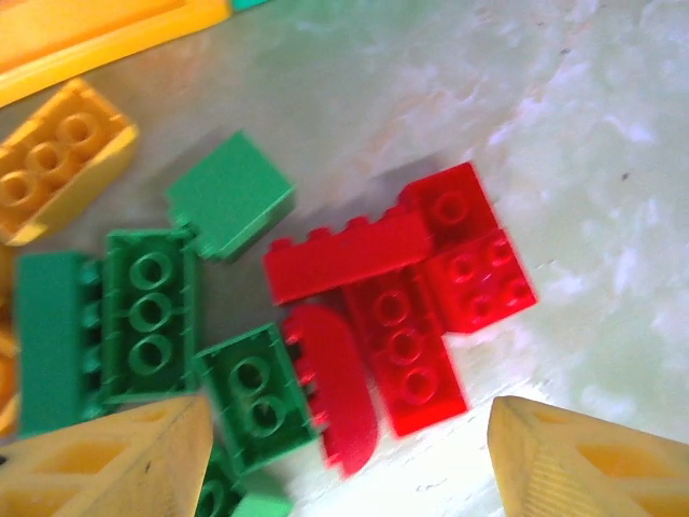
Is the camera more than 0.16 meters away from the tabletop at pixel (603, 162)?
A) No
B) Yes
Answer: B
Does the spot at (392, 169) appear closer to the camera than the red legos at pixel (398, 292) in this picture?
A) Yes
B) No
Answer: B
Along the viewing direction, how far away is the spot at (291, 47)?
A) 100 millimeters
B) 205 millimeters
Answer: B
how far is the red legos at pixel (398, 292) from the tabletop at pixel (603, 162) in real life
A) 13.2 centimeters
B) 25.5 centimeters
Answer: A
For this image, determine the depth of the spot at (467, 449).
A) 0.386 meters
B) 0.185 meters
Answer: B
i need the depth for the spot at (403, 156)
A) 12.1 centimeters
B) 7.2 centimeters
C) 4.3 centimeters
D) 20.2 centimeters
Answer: D
